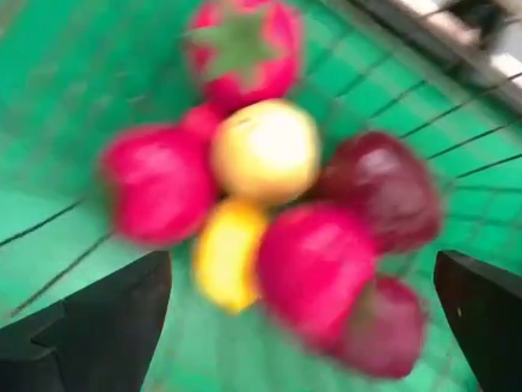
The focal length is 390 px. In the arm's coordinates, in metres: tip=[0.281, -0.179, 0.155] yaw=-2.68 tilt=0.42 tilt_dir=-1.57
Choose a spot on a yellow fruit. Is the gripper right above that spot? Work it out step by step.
Yellow fruit: pixel (266, 142)
Spot straight below the gripper: (264, 245)
Gap right in the image ≈ 0.001 m
Gap up in the image ≈ 0.052 m
Image right, in the arm's axes = (cos(yaw), sin(yaw)) = (cos(-2.68), sin(-2.68)) = (-0.895, -0.445)
Image up, in the arm's axes = (-sin(yaw), cos(yaw)) = (0.445, -0.895)
Move = gap right × image right + gap up × image up = 0.001 × (-0.895, -0.445) + 0.052 × (0.445, -0.895) = (0.022, -0.047) m
Target = tip + move = (0.281, -0.179) + (0.022, -0.047) = (0.303, -0.226) m
Distance to move = √(0.022² + (-0.047)²) = 0.052 m
Lined up (within 0.02 m)? 0.052 ≥ 0.02, so no
